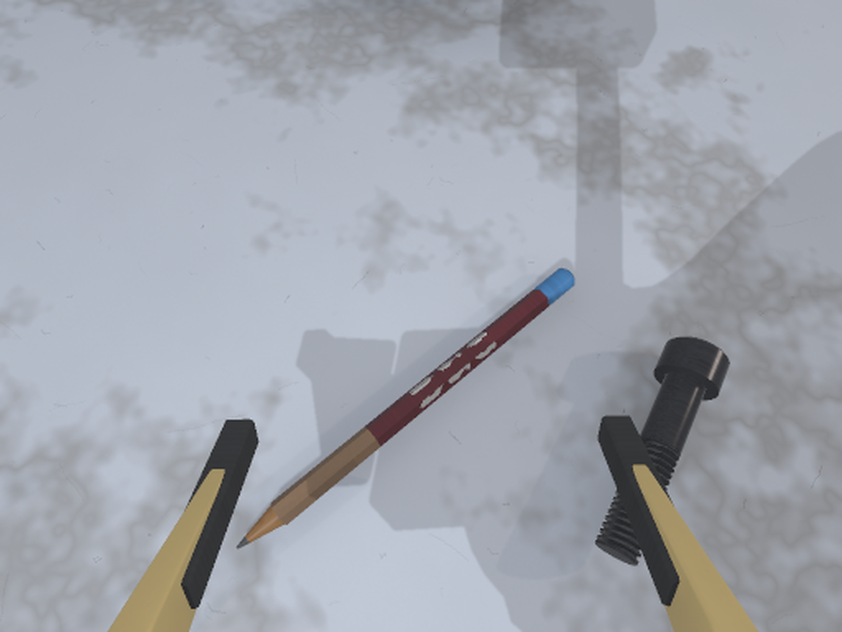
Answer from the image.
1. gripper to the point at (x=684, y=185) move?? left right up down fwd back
Right 98 millimetres, then up 29 millimetres, then forward 100 millimetres
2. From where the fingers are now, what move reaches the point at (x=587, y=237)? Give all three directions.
Right 58 millimetres, then up 17 millimetres, then forward 80 millimetres
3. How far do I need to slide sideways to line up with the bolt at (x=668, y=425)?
Right 68 millimetres
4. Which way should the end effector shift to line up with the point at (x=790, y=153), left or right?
Right
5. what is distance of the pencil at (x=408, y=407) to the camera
Approx. 157 millimetres
